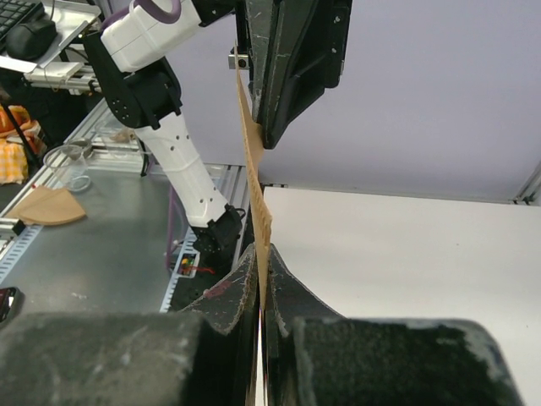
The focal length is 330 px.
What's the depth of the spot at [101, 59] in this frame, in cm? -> approximately 41.5 cm
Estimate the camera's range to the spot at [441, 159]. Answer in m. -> approximately 0.839 m
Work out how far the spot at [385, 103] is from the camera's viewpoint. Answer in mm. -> approximately 750 mm
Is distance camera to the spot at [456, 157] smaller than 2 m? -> yes
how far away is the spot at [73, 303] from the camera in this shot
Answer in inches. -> approximately 25.1 in
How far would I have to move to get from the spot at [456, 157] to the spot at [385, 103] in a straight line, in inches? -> approximately 9.9 in
